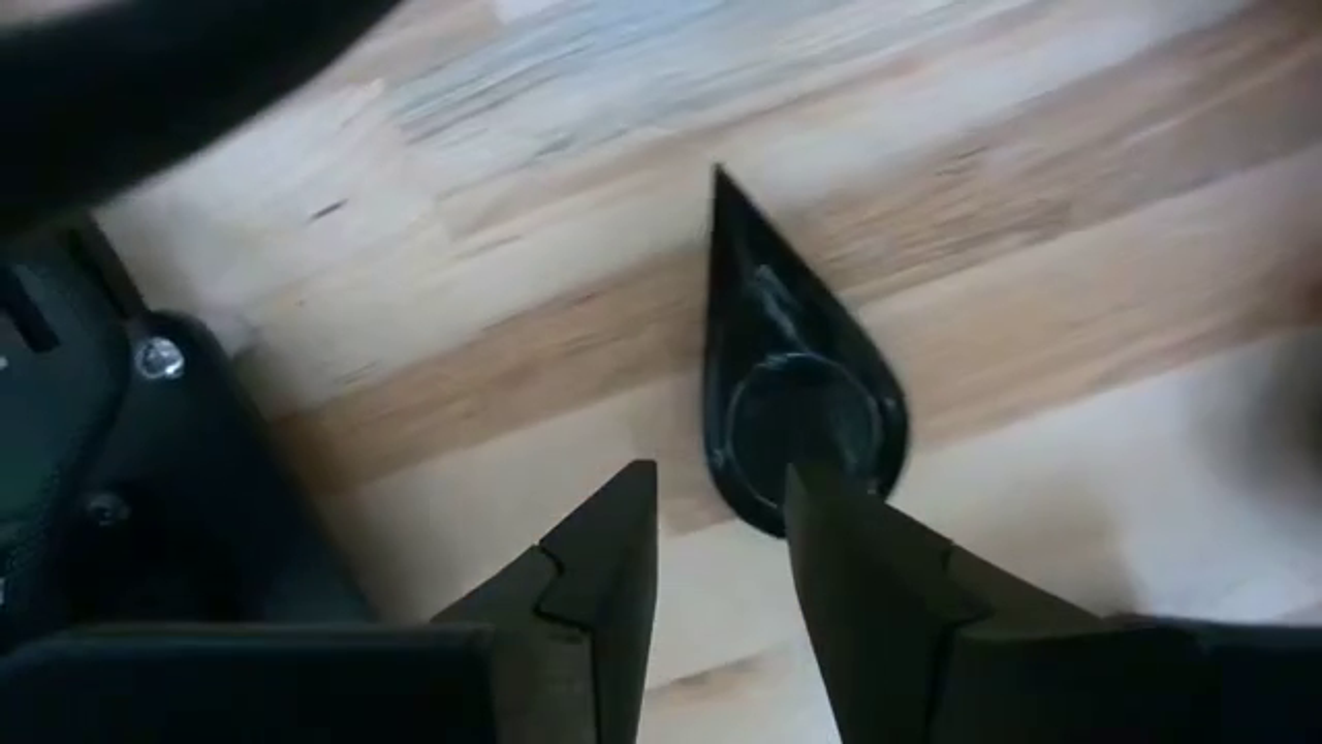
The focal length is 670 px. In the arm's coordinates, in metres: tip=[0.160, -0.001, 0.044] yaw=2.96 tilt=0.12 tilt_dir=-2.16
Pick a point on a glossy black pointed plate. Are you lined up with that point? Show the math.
Glossy black pointed plate: pixel (800, 389)
Going straight down, the gripper lands at: (699, 410)
Error right in the picture: about 0.022 m
Error up in the picture: about 0.006 m
Picture right, in the arm's axes = (cos(yaw), sin(yaw)) = (cos(2.96), sin(2.96)) = (-0.984, 0.181)
Picture up, in the arm's axes = (-sin(yaw), cos(yaw)) = (-0.181, -0.984)
Move = error right * picture right + error up * picture up = 0.022 * (-0.984, 0.181) + 0.006 * (-0.181, -0.984) = (-0.023, -0.002) m
New position = tip + move = (0.160, -0.001) + (-0.023, -0.002) = (0.137, -0.003) m
Length of the move = sqrt((-0.023)^2 + (-0.002)^2) = 0.023 m
Lined up (within 0.02 m)? 0.023 >= 0.02, so no
